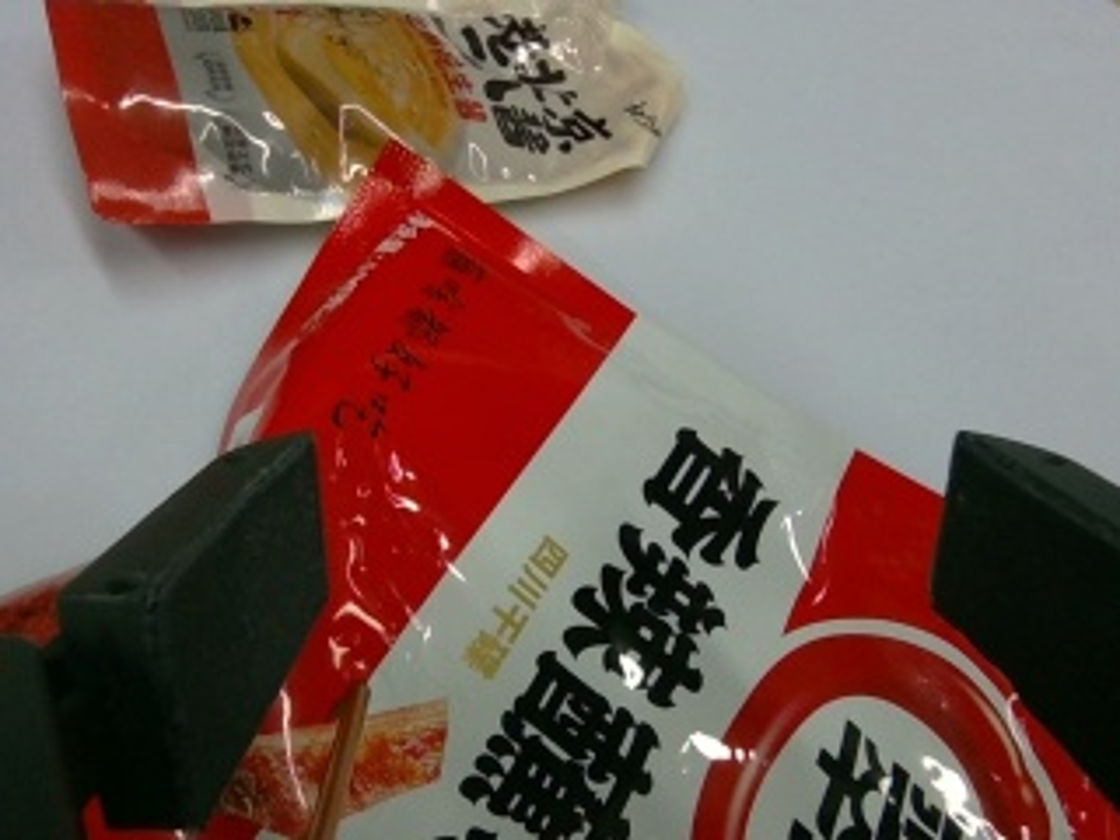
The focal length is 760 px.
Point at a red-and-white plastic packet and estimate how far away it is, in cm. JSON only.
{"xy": [239, 99], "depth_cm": 16.7}
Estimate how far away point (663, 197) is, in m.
0.208
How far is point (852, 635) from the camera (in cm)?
14.6
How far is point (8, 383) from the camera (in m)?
0.142
